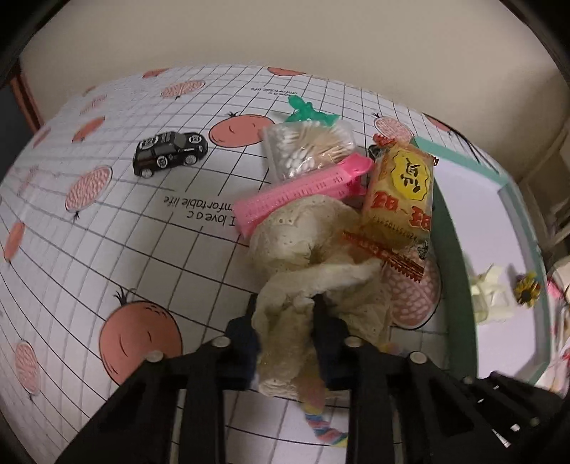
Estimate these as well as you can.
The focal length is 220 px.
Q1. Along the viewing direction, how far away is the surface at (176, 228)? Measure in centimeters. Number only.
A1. 14.8

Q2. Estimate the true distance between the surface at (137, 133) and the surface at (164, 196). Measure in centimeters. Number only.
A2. 13.2

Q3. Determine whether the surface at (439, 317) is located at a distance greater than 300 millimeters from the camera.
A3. nope

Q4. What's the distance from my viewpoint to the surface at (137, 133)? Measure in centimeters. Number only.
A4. 19.9

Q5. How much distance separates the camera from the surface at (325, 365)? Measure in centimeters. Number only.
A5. 7.0

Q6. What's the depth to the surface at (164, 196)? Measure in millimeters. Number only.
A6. 159

